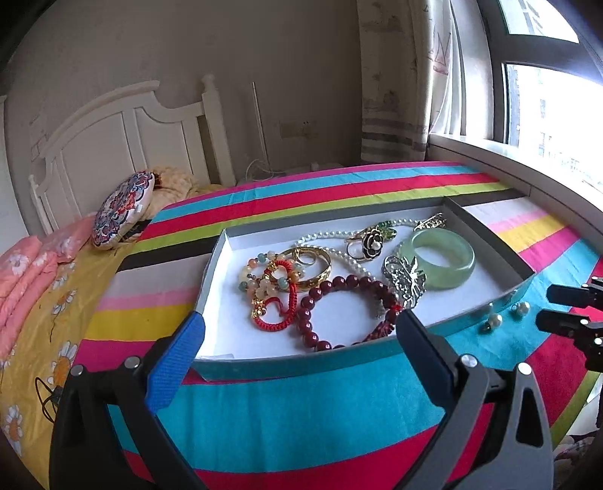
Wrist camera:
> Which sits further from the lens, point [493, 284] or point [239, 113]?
Point [239, 113].
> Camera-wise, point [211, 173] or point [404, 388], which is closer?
Point [404, 388].
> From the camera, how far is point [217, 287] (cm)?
20.8 centimeters.
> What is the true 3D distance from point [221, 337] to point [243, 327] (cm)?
2.0 centimeters.
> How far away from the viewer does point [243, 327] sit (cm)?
17.8 centimeters.
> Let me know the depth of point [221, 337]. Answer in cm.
17.0 centimeters.
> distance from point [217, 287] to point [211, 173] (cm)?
100.6 centimeters.
